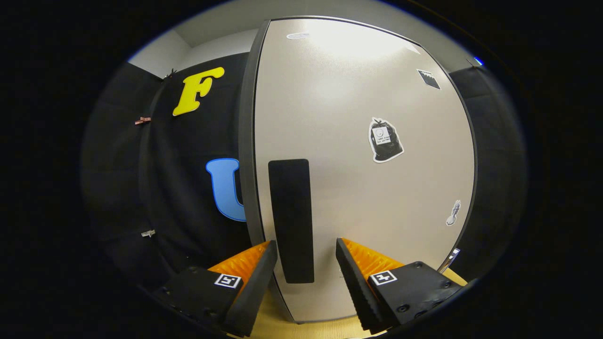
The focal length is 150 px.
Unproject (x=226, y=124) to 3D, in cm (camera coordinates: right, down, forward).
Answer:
(-34.4, -25.8, 58.2)

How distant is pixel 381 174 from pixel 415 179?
5.7 centimetres

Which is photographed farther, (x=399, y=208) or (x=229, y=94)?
(x=229, y=94)

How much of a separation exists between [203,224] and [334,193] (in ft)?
2.15

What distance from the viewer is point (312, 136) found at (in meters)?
0.15

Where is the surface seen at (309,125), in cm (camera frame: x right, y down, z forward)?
(0.5, -5.8, 14.9)

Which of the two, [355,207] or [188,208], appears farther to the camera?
[188,208]

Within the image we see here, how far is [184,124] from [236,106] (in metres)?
0.29

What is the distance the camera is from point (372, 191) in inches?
6.26

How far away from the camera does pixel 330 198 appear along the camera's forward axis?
0.515ft

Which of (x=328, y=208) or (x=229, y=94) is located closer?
(x=328, y=208)

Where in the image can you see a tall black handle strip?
(292, 221)

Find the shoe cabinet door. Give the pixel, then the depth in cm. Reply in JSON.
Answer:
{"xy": [358, 155], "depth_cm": 15.4}

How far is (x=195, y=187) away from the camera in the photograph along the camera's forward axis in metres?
0.55

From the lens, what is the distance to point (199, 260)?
1.758 feet

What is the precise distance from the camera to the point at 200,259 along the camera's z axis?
53.7 centimetres

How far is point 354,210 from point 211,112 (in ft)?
2.44

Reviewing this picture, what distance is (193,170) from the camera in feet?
1.82

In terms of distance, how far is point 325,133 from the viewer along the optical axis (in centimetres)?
15.0
